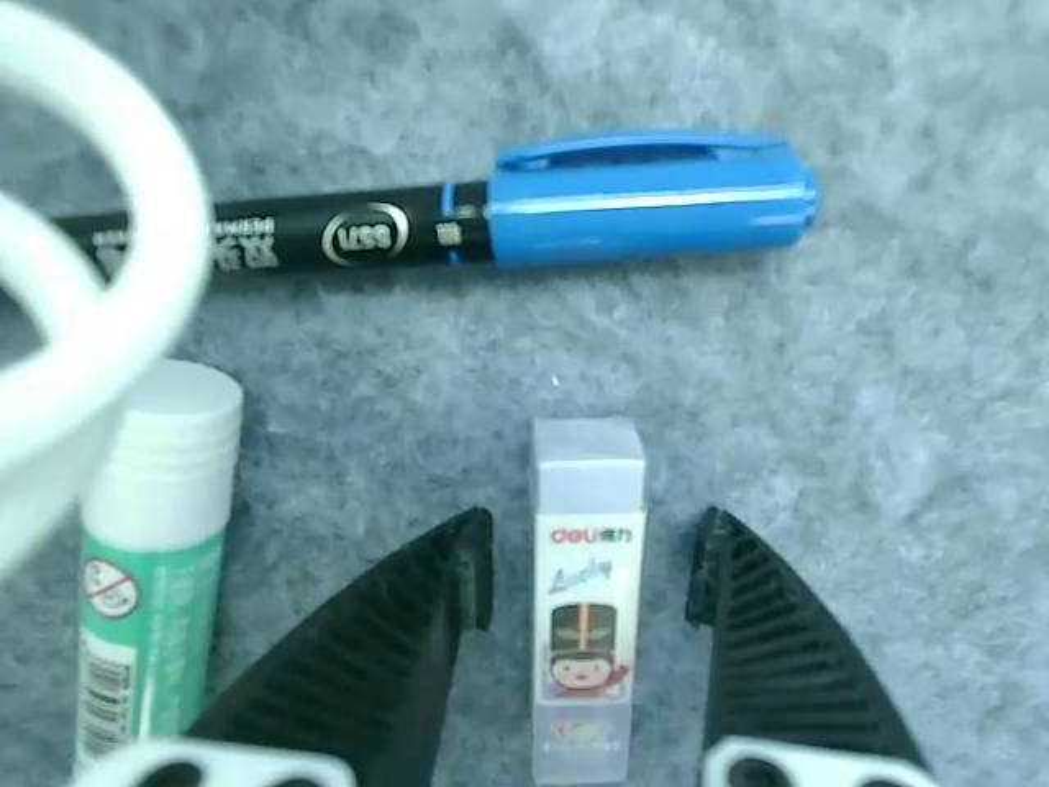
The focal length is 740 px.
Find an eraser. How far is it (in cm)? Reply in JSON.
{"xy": [589, 592], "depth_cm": 10.8}
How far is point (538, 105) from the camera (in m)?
0.098
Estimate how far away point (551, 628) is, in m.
0.110
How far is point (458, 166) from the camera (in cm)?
10.2
